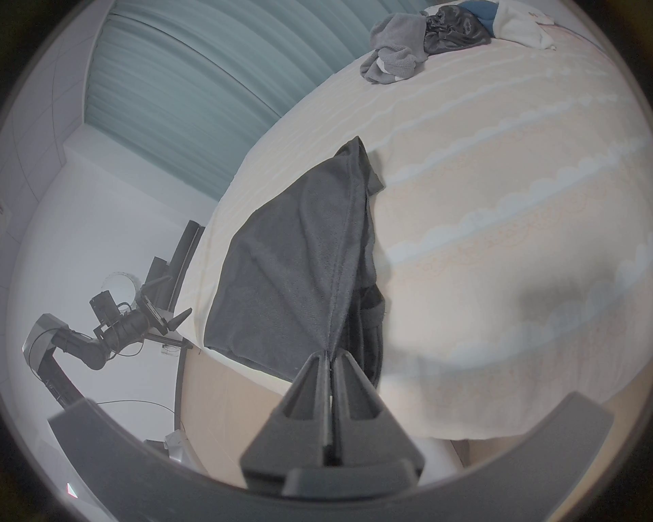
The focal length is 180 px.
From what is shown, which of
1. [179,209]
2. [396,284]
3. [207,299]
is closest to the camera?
[396,284]

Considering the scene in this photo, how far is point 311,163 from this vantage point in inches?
11.06

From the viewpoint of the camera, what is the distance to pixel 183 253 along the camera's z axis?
1.84 meters

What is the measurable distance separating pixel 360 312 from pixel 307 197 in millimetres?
131

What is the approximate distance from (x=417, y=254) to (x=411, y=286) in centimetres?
2.3

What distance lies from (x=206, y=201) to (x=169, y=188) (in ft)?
1.80

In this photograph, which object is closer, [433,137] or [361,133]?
[433,137]

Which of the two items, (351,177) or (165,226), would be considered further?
(165,226)

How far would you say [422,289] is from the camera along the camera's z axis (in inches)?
4.02

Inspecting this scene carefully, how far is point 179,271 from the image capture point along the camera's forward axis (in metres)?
1.76

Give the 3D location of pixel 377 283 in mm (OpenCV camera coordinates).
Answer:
(37, 16, 123)

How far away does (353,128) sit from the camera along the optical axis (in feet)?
0.78

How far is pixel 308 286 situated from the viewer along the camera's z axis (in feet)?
0.47

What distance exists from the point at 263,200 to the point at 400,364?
382mm

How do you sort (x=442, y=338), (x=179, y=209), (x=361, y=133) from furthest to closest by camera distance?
(x=179, y=209) → (x=361, y=133) → (x=442, y=338)

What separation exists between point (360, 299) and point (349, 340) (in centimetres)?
2.7

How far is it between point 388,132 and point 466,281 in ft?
0.65

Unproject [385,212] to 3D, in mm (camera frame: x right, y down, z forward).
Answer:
(51, -42, 144)

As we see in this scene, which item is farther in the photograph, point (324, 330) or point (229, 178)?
point (229, 178)

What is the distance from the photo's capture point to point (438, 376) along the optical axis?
7.6cm

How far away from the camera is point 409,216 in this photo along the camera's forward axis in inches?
5.04

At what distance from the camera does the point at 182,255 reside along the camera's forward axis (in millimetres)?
1821

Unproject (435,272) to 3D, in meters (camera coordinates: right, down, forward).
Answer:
(0.069, 0.006, 0.100)
